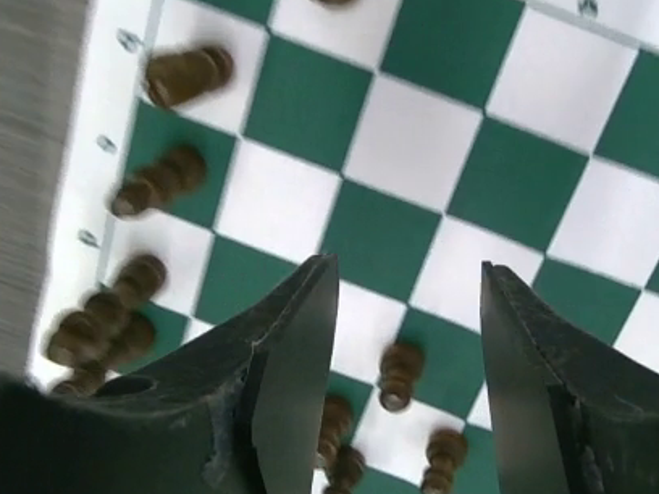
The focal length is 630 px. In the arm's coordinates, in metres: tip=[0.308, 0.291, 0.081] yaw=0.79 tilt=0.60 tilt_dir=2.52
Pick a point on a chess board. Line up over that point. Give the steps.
Chess board: at (532, 105)
Where the gripper would land: (431, 199)
Gap right in the picture ~ 0.031 m
Gap up in the picture ~ 0.032 m
Picture right, in the arm's axes = (cos(yaw), sin(yaw)) = (cos(0.79), sin(0.79)) = (0.704, 0.710)
Picture up, in the arm's axes = (-sin(yaw), cos(yaw)) = (-0.710, 0.704)
Move = gap right * picture right + gap up * picture up = 0.031 * (0.704, 0.710) + 0.032 * (-0.710, 0.704) = (-0.001, 0.045) m
New position = tip + move = (0.308, 0.291) + (-0.001, 0.045) = (0.307, 0.336) m
Distance to move = sqrt((-0.001)**2 + 0.045**2) = 0.045 m
Lined up before the move (within 0.02 m)? 0.045 >= 0.02, so no
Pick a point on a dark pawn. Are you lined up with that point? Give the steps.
Dark pawn: at (449, 447)
Where the gripper would land: (431, 199)
Gap right in the picture ~ 0.009 m
Gap up in the picture ~ -0.094 m
Picture right, in the arm's axes = (cos(yaw), sin(yaw)) = (cos(0.79), sin(0.79)) = (0.704, 0.710)
Picture up, in the arm's axes = (-sin(yaw), cos(yaw)) = (-0.710, 0.704)
Move = gap right * picture right + gap up * picture up = 0.009 * (0.704, 0.710) + (-0.094) * (-0.710, 0.704) = (0.073, -0.060) m
New position = tip + move = (0.308, 0.291) + (0.073, -0.060) = (0.381, 0.231) m
Distance to move = sqrt(0.073**2 + (-0.060)**2) = 0.094 m
Lined up (within 0.02 m)? 0.094 >= 0.02, so no
